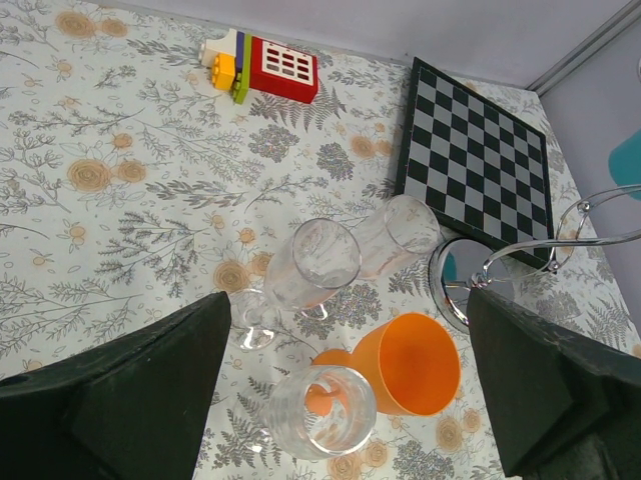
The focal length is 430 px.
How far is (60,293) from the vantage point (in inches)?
16.40

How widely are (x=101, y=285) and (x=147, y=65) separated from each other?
11.25 inches

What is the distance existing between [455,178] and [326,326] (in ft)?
1.07

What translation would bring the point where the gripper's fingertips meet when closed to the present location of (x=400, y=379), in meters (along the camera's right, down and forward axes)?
(0.064, 0.108, 0.241)

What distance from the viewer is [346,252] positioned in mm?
314

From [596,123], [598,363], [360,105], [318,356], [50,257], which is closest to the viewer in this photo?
[598,363]

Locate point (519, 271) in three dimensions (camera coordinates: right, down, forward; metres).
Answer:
(0.325, 0.052, 0.677)

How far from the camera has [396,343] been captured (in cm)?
38.9

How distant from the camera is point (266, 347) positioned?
1.548ft

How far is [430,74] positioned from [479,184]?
0.22m

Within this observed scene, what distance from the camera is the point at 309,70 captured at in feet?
2.01

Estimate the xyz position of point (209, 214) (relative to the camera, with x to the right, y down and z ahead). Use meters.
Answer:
(-0.126, -0.029, 0.505)

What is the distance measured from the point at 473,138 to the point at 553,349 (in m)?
0.70

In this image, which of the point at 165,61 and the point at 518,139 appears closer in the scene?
the point at 165,61

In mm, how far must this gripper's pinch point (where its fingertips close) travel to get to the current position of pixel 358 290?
400

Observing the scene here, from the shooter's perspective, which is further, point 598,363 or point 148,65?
point 148,65

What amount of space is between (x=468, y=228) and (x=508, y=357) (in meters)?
0.56

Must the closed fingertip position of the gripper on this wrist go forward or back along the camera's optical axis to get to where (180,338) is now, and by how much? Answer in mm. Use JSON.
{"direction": "back", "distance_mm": 39}

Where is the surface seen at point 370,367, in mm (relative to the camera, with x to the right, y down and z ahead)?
(41, 103, 345)

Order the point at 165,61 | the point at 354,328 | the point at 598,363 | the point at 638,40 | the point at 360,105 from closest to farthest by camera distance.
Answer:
the point at 598,363
the point at 354,328
the point at 165,61
the point at 360,105
the point at 638,40

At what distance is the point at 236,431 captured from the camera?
0.43m

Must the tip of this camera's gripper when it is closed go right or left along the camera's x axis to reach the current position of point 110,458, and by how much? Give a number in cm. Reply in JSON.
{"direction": "left", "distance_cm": 4.7}

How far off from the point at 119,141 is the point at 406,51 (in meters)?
0.51

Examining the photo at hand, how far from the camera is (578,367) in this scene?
7.4cm

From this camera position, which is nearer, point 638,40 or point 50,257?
point 50,257

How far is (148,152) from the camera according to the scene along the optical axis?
1.661 feet

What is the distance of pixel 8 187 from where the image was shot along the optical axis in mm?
436
